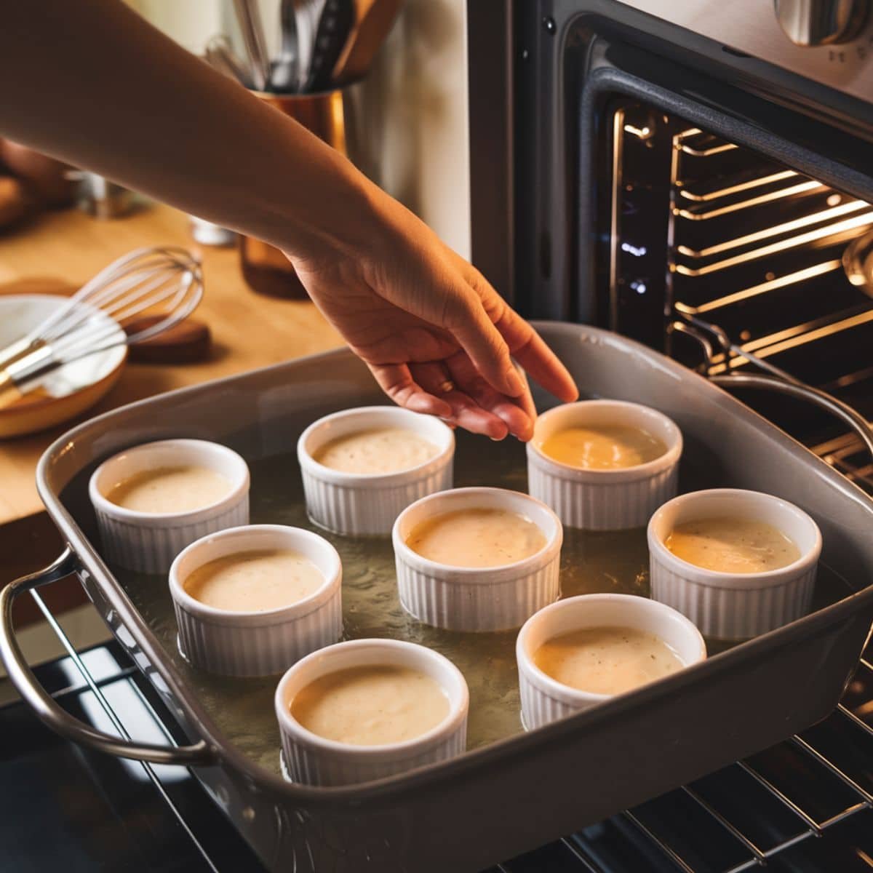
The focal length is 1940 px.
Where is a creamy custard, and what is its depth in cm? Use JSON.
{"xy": [370, 704], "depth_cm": 92.0}
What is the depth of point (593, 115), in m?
1.042
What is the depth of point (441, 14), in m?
1.150
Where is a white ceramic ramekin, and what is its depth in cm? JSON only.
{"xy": [369, 759], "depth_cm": 86.3}
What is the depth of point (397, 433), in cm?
112.9
